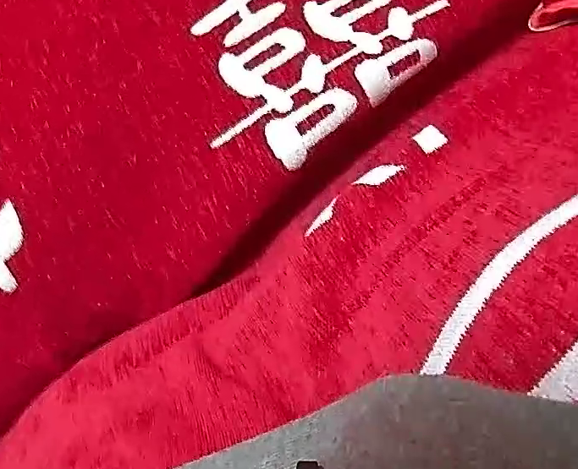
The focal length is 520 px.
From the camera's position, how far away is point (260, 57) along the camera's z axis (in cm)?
34.4

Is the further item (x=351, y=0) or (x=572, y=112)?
(x=351, y=0)

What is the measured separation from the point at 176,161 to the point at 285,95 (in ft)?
0.277

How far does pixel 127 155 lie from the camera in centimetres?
33.9

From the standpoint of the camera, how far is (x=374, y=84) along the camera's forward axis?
1.133ft

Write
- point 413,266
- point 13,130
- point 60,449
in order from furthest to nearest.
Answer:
point 13,130, point 60,449, point 413,266

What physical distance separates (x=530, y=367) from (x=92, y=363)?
0.298 m

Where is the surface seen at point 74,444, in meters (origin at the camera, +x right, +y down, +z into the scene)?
(-0.132, 0.119, 0.276)

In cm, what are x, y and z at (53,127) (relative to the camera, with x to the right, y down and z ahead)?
(-16.1, -8.0, 33.1)

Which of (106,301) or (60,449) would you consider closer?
(60,449)

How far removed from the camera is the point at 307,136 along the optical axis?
346 millimetres

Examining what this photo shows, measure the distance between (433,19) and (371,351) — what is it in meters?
0.255

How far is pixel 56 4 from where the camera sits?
32.9 cm

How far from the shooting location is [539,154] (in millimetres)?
234

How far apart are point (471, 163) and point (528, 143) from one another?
1.29 inches

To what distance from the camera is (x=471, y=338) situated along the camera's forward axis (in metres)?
0.180

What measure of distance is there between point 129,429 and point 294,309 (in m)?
0.111

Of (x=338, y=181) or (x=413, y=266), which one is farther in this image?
(x=338, y=181)

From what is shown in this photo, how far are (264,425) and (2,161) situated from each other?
259 mm

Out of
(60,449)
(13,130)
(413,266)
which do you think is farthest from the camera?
(13,130)

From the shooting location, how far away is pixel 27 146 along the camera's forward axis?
329mm

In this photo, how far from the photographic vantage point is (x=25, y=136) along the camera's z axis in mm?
328

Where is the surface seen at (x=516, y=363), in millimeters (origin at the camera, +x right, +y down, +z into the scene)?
(76, 41, 157)
